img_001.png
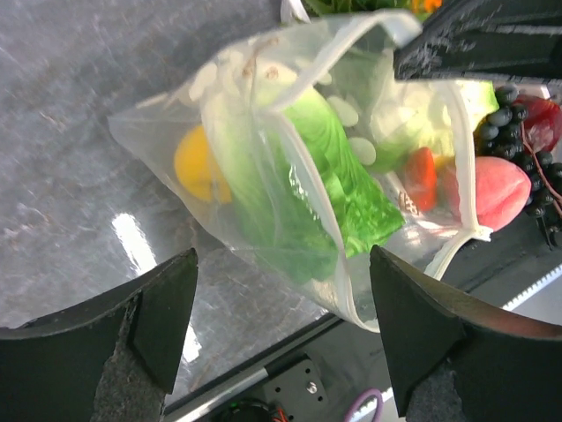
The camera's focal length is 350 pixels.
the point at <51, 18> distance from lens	320 mm
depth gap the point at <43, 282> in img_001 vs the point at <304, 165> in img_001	165 mm
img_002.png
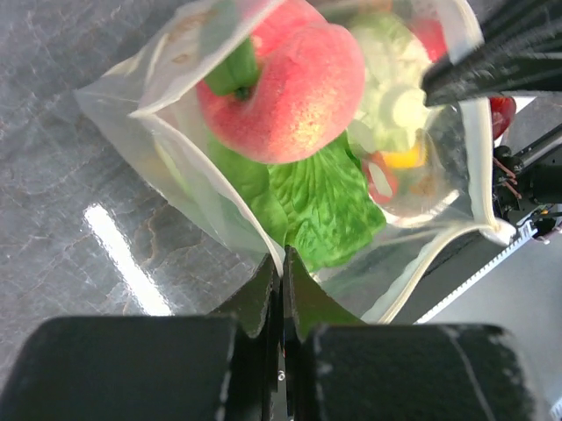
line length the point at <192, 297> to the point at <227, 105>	284 mm
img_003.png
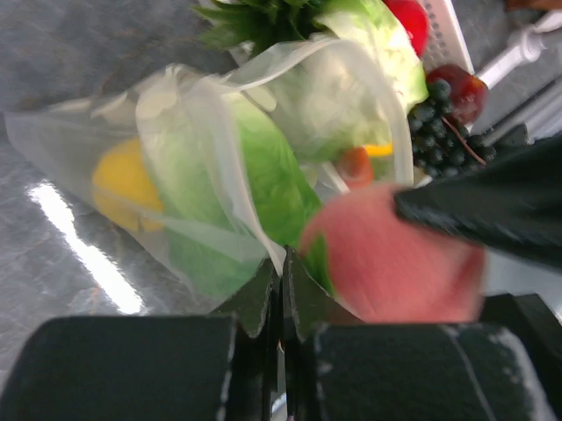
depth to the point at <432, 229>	118 mm
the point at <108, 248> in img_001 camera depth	341 mm
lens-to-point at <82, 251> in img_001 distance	334 mm
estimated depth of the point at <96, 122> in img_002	332 mm
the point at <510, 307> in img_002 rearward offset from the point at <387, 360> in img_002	556 mm
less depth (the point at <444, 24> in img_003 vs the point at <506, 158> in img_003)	The point at <506, 158> in img_003
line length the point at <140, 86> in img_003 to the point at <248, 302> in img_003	297 mm
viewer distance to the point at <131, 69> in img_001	342 mm
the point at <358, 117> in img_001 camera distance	300 mm
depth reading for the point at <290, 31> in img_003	255 mm
